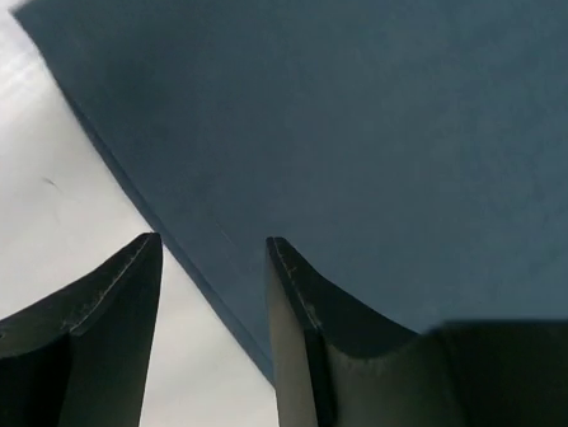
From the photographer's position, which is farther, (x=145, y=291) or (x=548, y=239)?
(x=548, y=239)

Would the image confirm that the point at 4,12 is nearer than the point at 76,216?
Yes

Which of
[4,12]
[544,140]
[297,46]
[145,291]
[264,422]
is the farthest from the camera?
[264,422]

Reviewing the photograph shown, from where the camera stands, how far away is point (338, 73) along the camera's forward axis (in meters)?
0.231

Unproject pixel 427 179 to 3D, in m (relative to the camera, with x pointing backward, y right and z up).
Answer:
(-0.267, 0.074, 0.018)

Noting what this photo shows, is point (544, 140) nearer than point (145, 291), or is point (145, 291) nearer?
point (145, 291)

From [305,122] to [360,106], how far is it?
0.028m

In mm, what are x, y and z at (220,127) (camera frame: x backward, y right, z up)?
(-226, -29, 40)

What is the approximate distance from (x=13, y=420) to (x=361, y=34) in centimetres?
21.3

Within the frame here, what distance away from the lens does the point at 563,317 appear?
0.331 metres

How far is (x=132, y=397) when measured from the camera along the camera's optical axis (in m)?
0.109

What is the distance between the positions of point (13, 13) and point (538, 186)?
276 mm

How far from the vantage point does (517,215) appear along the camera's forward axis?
0.291 metres

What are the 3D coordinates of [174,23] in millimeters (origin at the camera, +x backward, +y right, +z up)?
(-204, -46, 81)

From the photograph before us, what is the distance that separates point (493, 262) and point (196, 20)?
213mm

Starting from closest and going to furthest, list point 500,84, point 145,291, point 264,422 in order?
point 145,291, point 500,84, point 264,422

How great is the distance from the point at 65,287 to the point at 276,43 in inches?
6.17

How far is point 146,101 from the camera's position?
0.699ft

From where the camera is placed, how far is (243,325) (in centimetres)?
27.1

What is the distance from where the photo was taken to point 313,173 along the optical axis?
0.248 metres

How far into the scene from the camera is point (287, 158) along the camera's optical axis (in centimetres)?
24.1

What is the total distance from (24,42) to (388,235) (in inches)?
7.83

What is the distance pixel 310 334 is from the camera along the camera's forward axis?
7.7 centimetres
